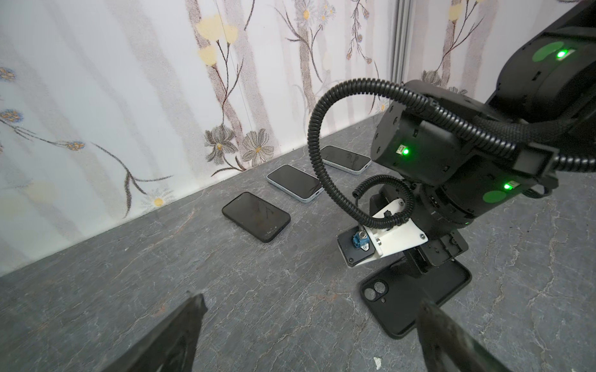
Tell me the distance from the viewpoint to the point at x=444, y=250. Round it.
0.23 m.
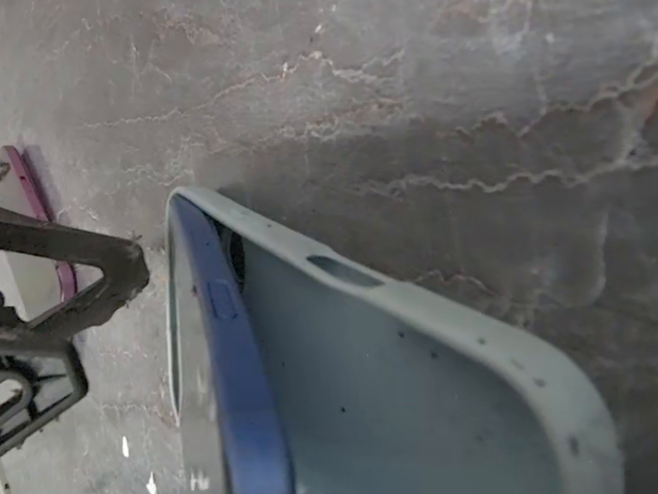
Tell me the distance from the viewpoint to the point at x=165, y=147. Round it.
0.22 m.
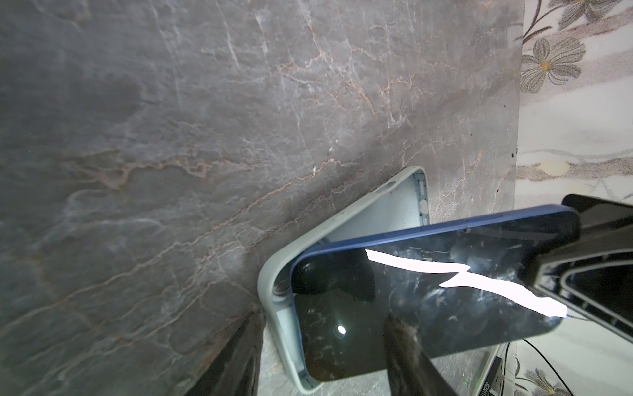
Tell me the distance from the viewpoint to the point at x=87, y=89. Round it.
0.06 m.
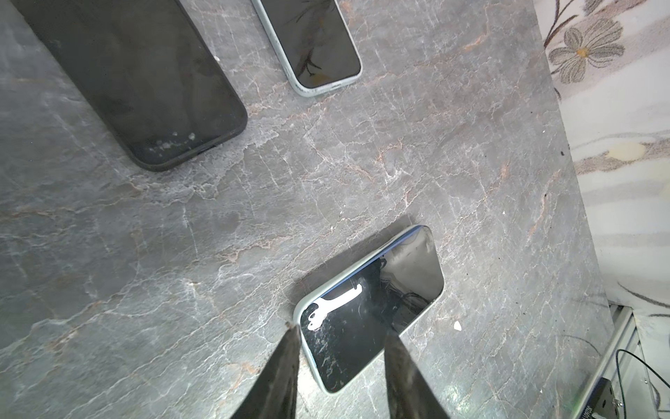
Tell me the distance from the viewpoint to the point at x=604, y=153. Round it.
0.48 m.
